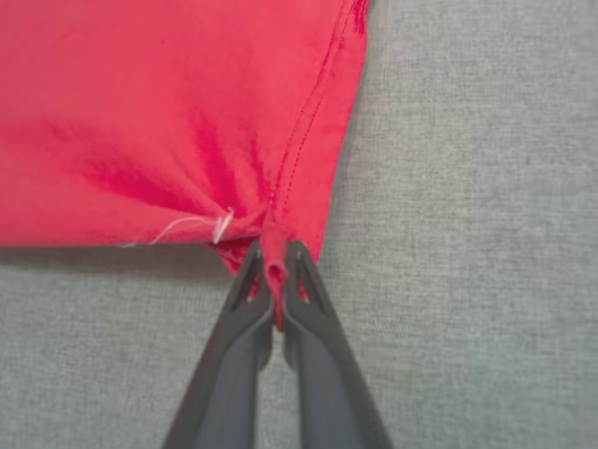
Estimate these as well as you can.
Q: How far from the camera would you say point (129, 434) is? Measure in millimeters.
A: Its depth is about 145 millimeters.
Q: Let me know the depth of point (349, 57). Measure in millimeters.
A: 175 millimeters or so.
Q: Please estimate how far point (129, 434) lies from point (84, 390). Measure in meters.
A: Best guess: 0.03 meters.
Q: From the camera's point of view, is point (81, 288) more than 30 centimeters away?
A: no
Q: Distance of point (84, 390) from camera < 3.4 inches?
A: no
